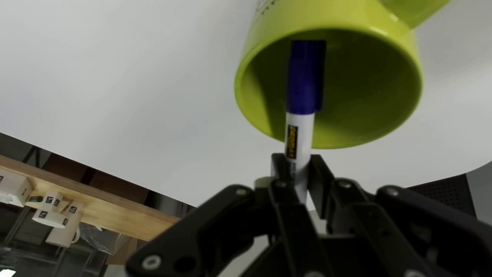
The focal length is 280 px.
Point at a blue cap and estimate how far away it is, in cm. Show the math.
Pixel: (308, 50)
Edges: (303, 114), (308, 40)
Apparent size = sqrt((308 - 303)^2 + (114 - 40)^2) = 74 px
Actual size ≈ 3.6 cm
Distance = focal length * actual size / apparent size = 280 * 3.6 / 74 = 13.6 cm
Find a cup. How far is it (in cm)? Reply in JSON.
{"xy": [373, 69], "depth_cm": 16.0}
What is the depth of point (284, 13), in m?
0.110
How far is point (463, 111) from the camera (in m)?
0.256
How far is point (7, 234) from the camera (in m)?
3.187
